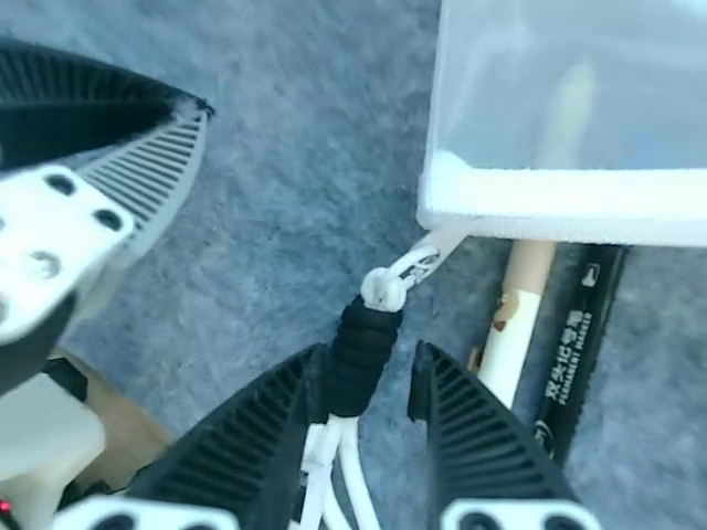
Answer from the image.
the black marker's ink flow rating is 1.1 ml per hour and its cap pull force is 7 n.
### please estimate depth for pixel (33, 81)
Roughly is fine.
approx. 4 inches

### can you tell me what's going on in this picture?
a gripper's dark ridged jaws are on either side of a black-wrapped pull with white cord, which is attached to a see-through case with a white edge. a black marker and a pale pen-like stick lie partly under the case on a mottled blue-grey surface. part of another ridged gripper shows on the left.

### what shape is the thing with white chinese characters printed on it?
it's long, thin and straight, like a stick.

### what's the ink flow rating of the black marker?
1.1 ml per hour

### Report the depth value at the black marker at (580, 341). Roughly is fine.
approx. 5 inches

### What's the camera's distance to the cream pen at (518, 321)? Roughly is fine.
approx. 5 inches

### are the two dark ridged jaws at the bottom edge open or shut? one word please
open

